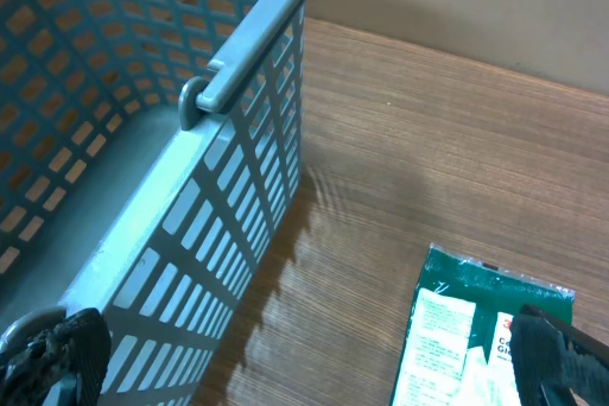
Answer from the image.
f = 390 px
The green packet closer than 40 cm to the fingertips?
yes
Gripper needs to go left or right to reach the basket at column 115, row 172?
left
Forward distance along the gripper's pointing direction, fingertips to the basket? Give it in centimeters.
33.2 cm
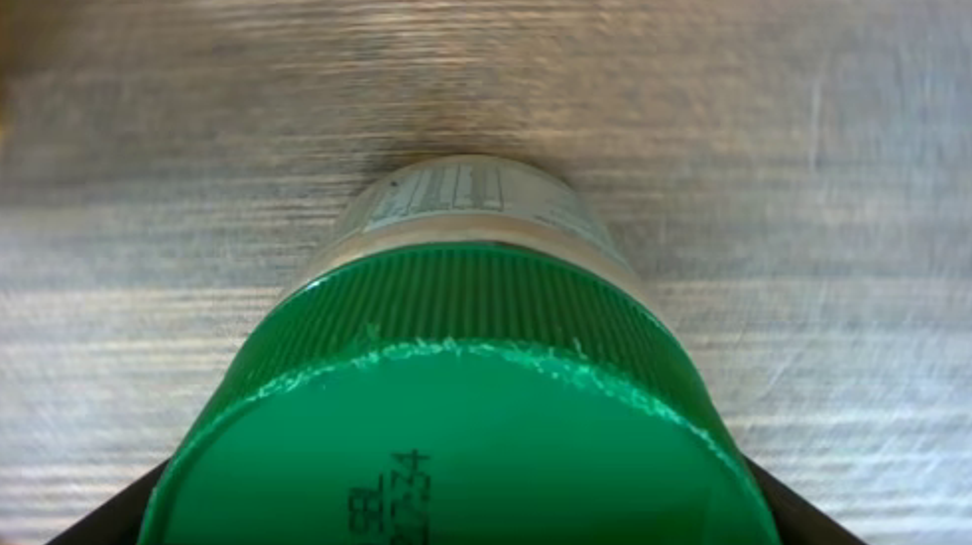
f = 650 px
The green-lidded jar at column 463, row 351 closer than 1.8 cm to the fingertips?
no
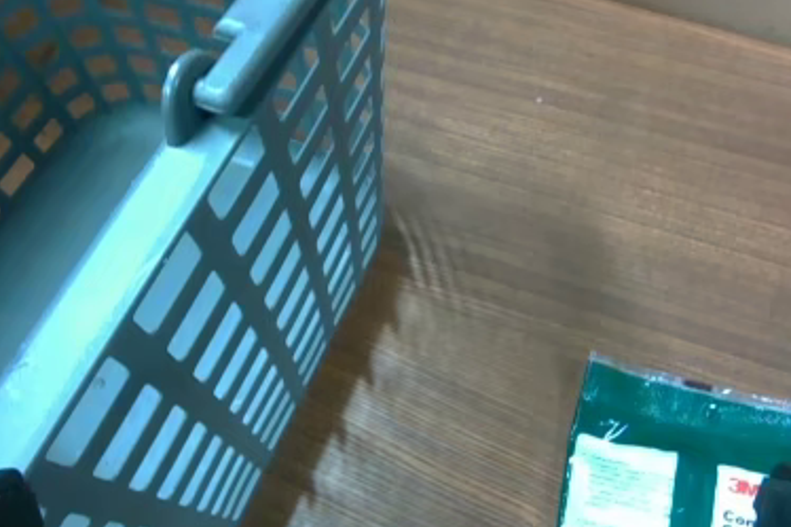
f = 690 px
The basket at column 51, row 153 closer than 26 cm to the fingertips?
no
